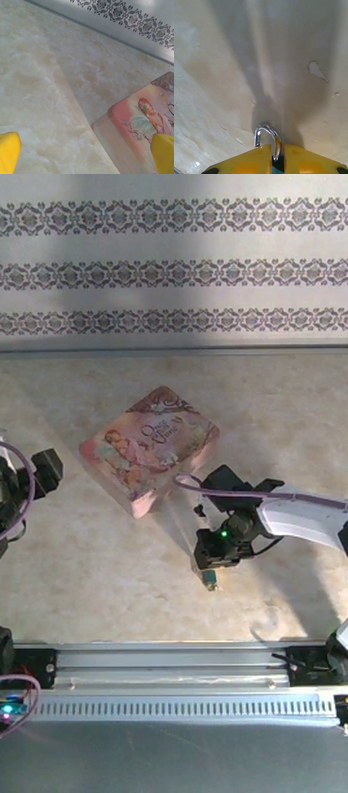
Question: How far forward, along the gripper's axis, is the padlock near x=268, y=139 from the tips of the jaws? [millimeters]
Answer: 9

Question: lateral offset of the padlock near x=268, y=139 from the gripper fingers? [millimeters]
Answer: 6 to the left

